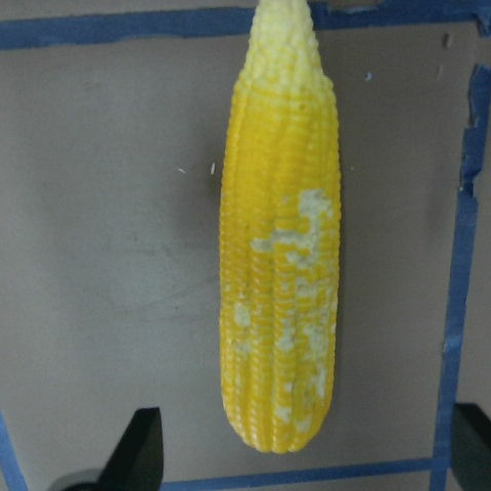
* **TCP correction for the corn at <279, 207>:** Left by 0.008 m, up by 0.071 m
* **forward distance from the fingertips along the gripper's axis to the corn at <279, 207>:** 0.012 m
